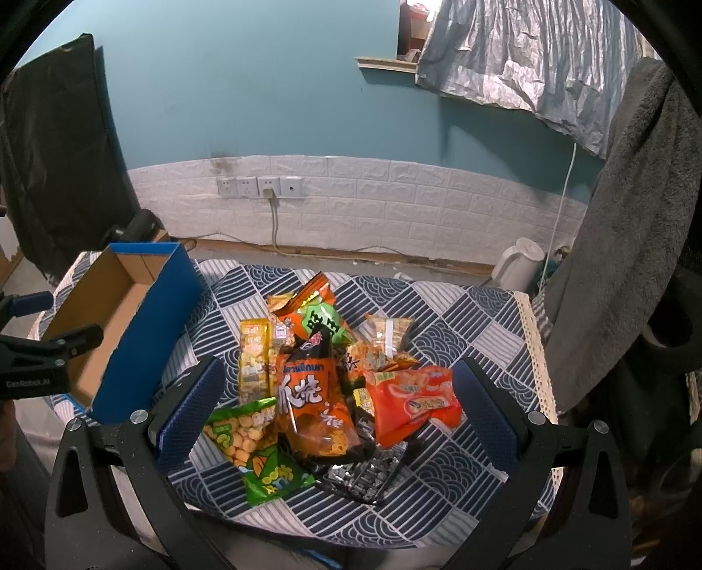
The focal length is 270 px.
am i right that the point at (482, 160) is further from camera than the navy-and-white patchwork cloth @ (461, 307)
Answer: yep
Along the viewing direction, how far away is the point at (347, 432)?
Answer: about 248 millimeters
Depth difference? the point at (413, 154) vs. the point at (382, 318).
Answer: about 352 millimeters
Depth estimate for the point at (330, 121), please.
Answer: about 706 millimeters
